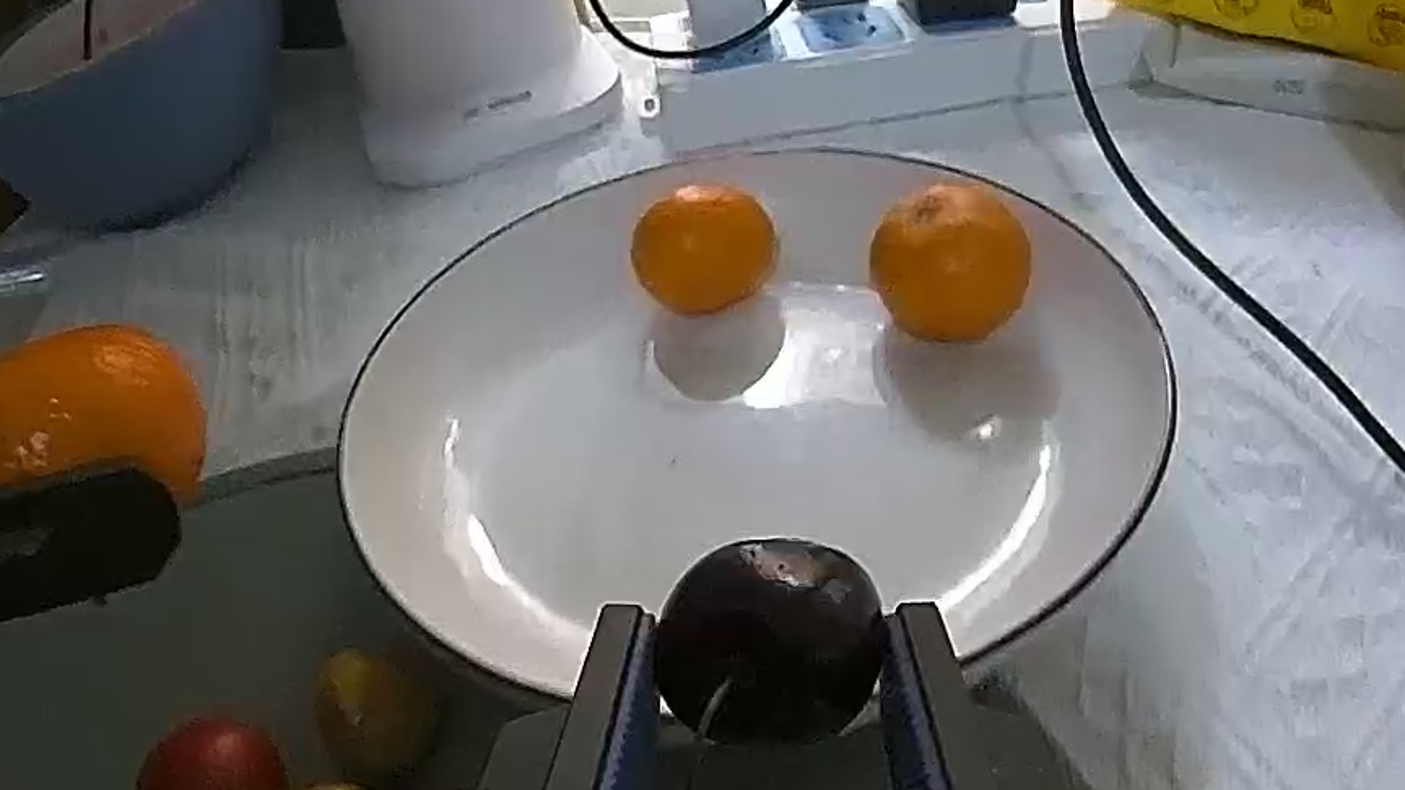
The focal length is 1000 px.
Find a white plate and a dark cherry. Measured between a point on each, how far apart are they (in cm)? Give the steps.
White plate: pixel (452, 607), depth ≈ 17.4 cm
Dark cherry: pixel (769, 638), depth ≈ 11.0 cm
Offset across the image ≈ 5.9 cm
Depth offset = 17.4 - 11.0 = 6.4 cm
Straight-line distance = √(offset across the image² + depth offset²) = √(5.9² + 6.4²) = 8.7 cm
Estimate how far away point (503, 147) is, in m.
0.349
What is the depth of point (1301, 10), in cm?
29.1
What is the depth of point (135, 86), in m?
0.298
